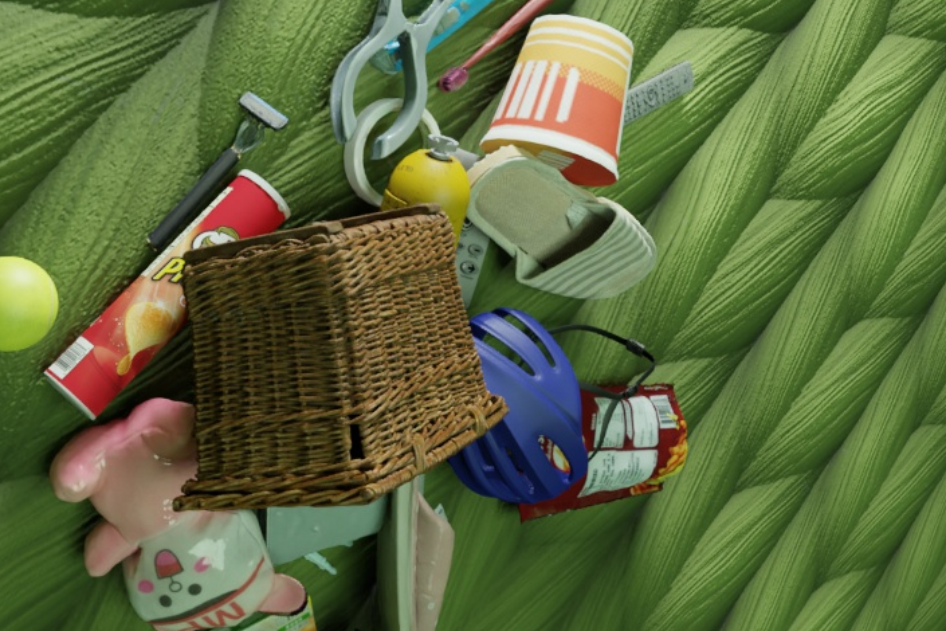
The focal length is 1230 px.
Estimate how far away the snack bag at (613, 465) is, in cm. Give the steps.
Edges: (518, 506), (680, 469)
True span across the line of sight: about 16.7 cm
Span in the image = sqrt((680 - 518)^2 + (506 - 469)^2) = 166 px
Depth = focal length * true span / span in the image = 1230 * 16.7 / 166 = 123.7 cm
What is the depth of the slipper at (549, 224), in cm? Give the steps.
Edges: (468, 171), (649, 272)
True span across the line of sight: about 19.0 cm
Span in the image = sqrt((649 - 468)^2 + (272 - 171)^2) = 207 px
Depth = focal length * true span / span in the image = 1230 * 19.0 / 207 = 112.9 cm
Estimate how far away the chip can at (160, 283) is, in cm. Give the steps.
Edges: (270, 184), (64, 398)
True span across the line of sight: about 22.4 cm
Span in the image = sqrt((270 - 64)^2 + (398 - 184)^2) = 297 px
Depth = focal length * true span / span in the image = 1230 * 22.4 / 297 = 92.8 cm
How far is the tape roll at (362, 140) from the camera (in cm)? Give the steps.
Edges: (427, 110), (357, 196)
True span across the line of sight: about 9.5 cm
Span in the image = sqrt((427 - 357)^2 + (196 - 110)^2) = 111 px
Depth = focal length * true span / span in the image = 1230 * 9.5 / 111 = 105.3 cm
